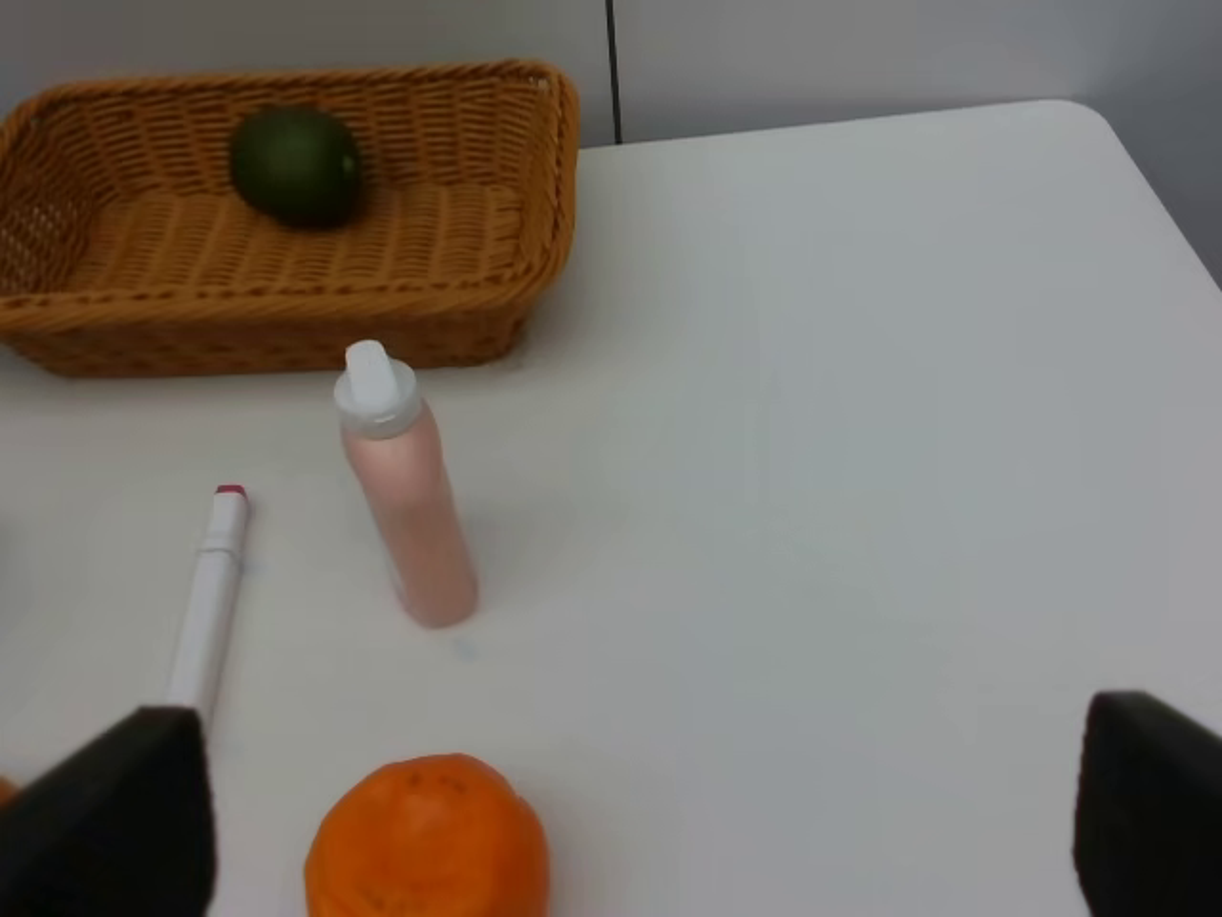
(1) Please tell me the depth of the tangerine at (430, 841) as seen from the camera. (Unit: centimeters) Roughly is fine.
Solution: around 34 centimeters
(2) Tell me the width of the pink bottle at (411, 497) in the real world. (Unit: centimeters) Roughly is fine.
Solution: around 3 centimeters
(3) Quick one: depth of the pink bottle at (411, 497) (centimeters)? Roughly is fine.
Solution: around 38 centimeters
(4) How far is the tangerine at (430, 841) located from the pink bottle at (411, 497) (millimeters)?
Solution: around 108 millimeters
